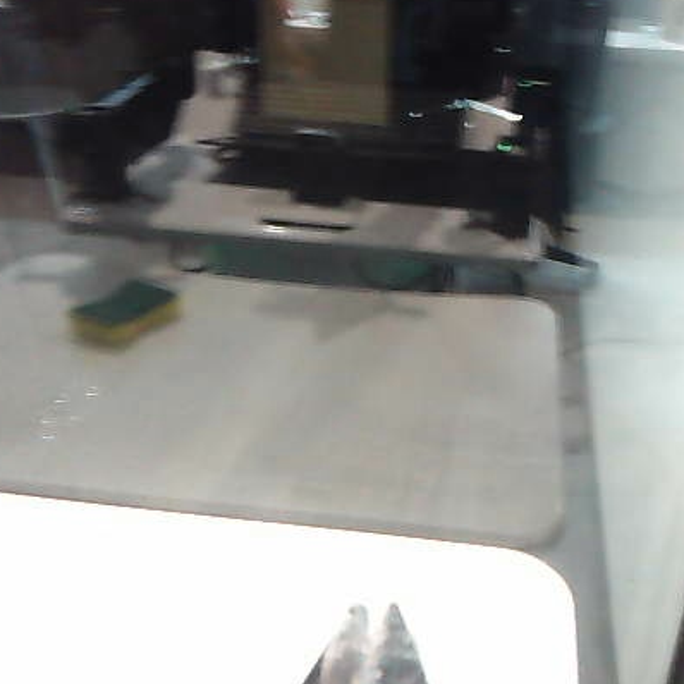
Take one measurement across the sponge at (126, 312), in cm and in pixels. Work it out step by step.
True size ≈ 12.0 cm
Edges: (78, 336), (171, 291)
Size in the image = √((171 − 78)² + (336 − 291)²) = 103 px
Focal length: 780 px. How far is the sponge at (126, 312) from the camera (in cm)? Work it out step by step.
Distance from the camera = focal length × true size / size in the image = 780 × 12.0 / 103 = 90.9 cm
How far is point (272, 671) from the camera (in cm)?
50.6
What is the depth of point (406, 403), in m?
0.800
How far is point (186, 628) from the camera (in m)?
0.531
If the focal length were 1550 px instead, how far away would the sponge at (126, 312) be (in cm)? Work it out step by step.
Distance from the camera = focal length × true size / size in the image = 1550 × 12.0 / 103 = 180.6 cm
